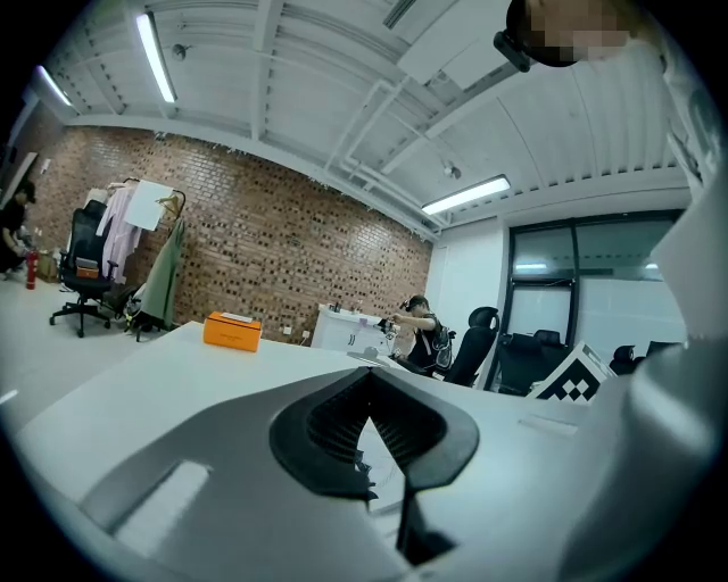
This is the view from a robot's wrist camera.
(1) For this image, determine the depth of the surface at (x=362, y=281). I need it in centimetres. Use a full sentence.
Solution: The surface at (x=362, y=281) has a depth from the camera of 249.3 cm.
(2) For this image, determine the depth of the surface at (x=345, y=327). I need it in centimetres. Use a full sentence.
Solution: The surface at (x=345, y=327) has a depth from the camera of 190.1 cm.
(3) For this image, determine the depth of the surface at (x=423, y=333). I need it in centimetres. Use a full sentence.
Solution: The surface at (x=423, y=333) has a depth from the camera of 130.3 cm.
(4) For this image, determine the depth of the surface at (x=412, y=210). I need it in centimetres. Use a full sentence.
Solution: The surface at (x=412, y=210) has a depth from the camera of 285.6 cm.
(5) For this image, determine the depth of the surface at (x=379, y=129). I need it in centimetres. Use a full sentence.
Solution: The surface at (x=379, y=129) has a depth from the camera of 154.7 cm.
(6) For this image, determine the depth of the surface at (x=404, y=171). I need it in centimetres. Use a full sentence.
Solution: The surface at (x=404, y=171) has a depth from the camera of 209.9 cm.
